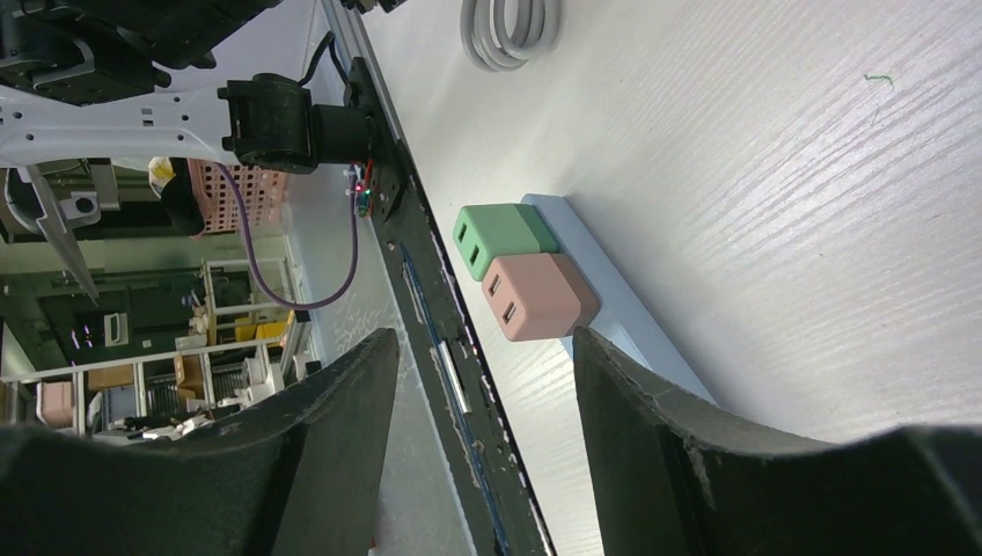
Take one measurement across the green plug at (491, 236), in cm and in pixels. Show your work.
Physical size ~ 5.0 cm
Edge pixels: (459, 249), (541, 218)
Size in pixels = sqrt((541 - 459)**2 + (249 - 218)**2) = 88 px
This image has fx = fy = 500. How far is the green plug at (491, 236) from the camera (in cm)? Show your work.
Depth = focal length * physical size / size in pixels = 500 * 5.0 / 88 = 28.4 cm
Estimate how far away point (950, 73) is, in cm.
15.7
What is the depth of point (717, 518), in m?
0.057
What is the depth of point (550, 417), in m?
0.344
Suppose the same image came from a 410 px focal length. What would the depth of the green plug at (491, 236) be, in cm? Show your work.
Depth = focal length * physical size / size in pixels = 410 * 5.0 / 88 = 23.3 cm
